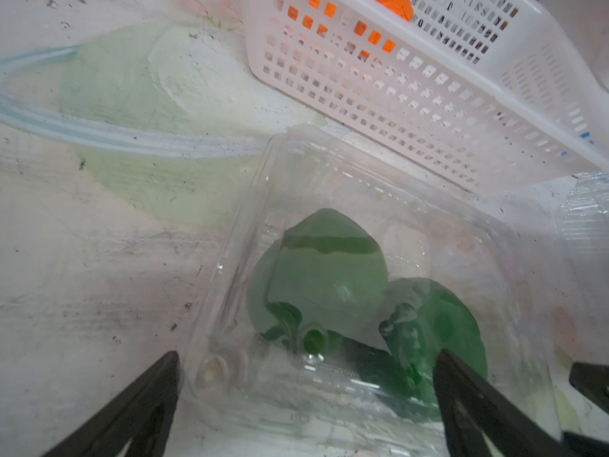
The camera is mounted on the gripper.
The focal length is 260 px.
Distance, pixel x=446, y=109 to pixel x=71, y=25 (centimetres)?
Looks like 28 cm.
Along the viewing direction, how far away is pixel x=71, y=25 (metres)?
It's about 0.19 m away.
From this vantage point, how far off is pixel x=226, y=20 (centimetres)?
Roughly 24 cm.
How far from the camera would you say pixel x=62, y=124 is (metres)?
Pixel x=62, y=124 sits about 0.16 m away.
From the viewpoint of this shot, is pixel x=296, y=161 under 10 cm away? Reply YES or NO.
NO.
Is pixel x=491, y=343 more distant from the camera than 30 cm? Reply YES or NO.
NO.
